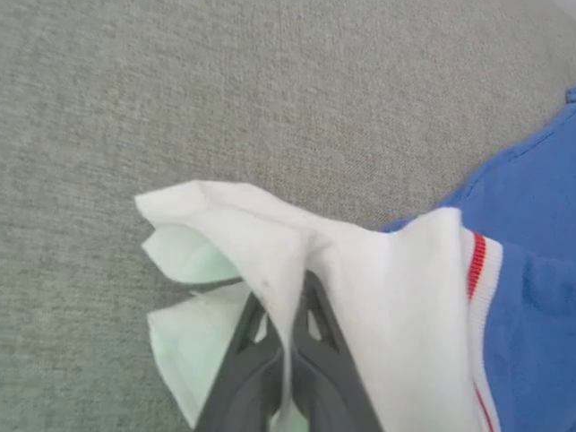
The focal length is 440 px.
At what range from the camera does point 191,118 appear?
13.6cm

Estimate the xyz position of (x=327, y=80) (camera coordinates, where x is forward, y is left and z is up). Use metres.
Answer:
(0.168, -0.015, 0.052)

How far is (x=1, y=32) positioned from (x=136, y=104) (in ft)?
0.124

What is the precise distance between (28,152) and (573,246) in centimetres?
22.7

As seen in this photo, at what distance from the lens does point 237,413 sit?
6.6cm

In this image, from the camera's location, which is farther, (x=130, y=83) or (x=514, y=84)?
(x=514, y=84)

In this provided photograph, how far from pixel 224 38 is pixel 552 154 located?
7.10 inches

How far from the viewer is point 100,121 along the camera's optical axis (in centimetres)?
12.3

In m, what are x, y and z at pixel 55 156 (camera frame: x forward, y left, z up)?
(0.115, 0.059, 0.015)

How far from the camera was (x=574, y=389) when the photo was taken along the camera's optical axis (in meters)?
0.144

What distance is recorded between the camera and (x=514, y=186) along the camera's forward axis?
200 millimetres

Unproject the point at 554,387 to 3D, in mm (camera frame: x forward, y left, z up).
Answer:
(143, -89, -58)

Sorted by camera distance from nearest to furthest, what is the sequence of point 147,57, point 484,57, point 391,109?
point 147,57 → point 391,109 → point 484,57

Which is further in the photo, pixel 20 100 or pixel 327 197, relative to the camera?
pixel 327 197

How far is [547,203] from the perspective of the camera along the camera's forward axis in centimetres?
21.0

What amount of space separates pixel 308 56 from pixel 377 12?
0.056m

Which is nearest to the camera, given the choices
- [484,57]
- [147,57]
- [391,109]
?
[147,57]

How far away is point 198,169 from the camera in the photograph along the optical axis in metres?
0.132

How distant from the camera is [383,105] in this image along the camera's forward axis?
0.587ft

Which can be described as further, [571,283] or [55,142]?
[571,283]

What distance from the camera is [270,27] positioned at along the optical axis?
16.4 centimetres

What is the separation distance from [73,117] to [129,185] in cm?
2.3

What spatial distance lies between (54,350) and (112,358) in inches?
0.51
